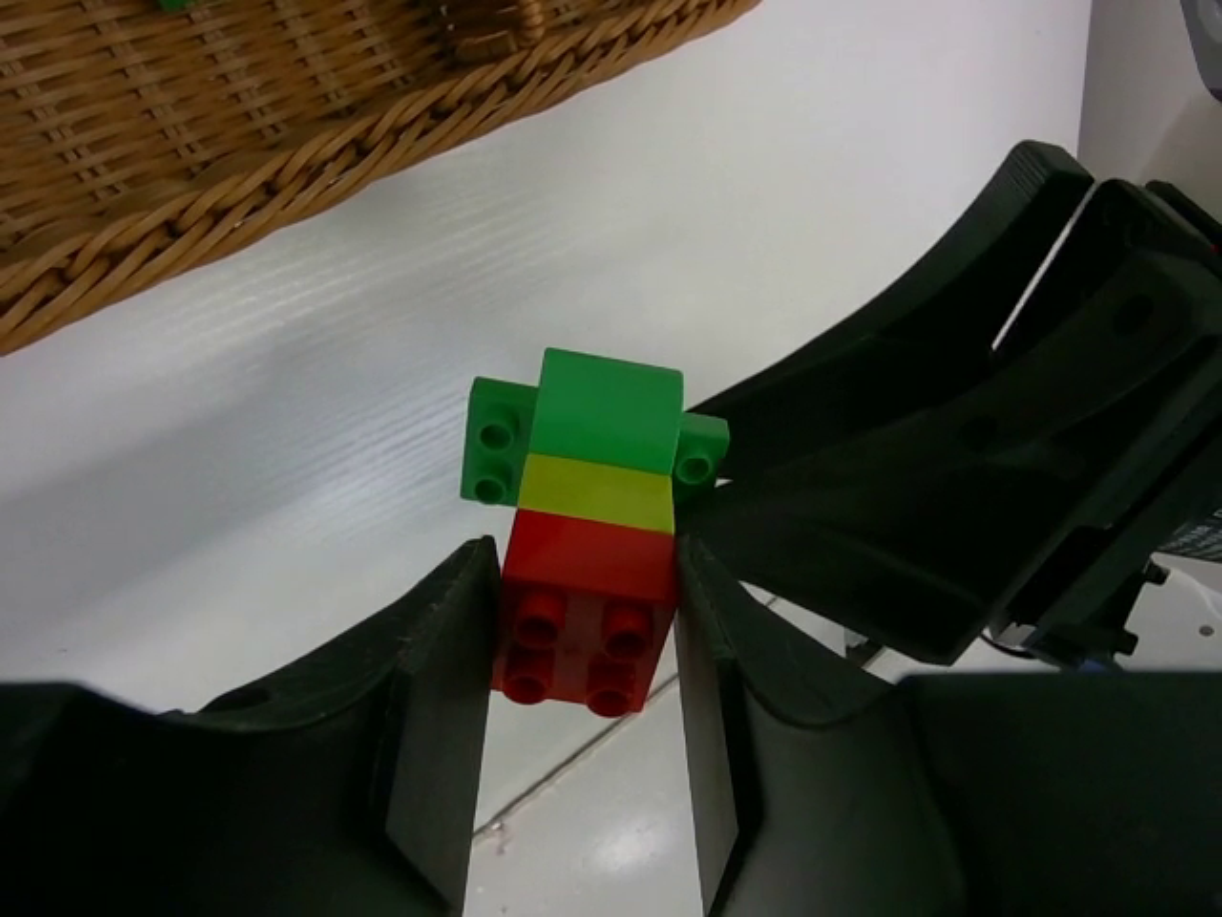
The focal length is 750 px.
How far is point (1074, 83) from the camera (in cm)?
57.0
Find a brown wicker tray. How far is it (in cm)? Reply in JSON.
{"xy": [172, 138], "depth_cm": 22.2}
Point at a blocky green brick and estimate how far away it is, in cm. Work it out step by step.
Pixel: (701, 449)
Edges: (694, 494), (707, 417)
Size in pixels = √((707 − 694)² + (494 − 417)²) = 78 px
True size ≈ 1.9 cm
Depth = focal length × true size ÷ size in pixels = 750 × 1.9 ÷ 78 = 18.3 cm
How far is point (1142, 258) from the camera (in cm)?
13.1
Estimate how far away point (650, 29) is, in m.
0.255
